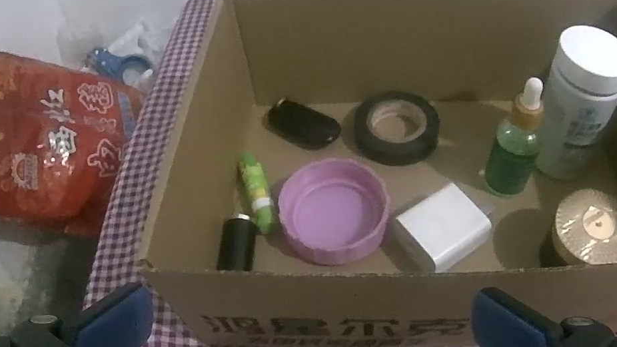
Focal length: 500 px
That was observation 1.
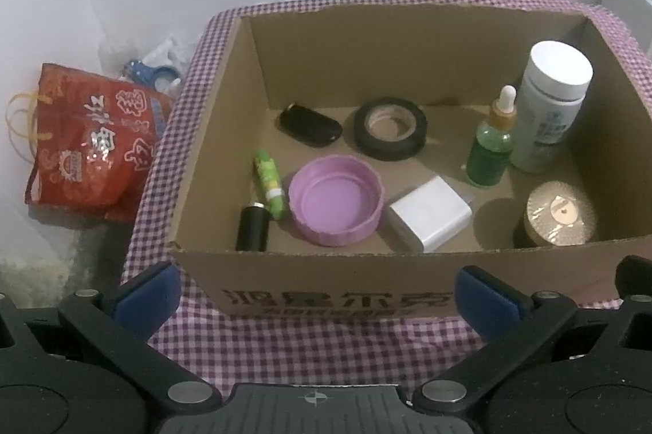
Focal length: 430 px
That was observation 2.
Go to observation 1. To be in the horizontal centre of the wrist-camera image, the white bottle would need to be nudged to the left.
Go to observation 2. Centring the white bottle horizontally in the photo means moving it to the left.
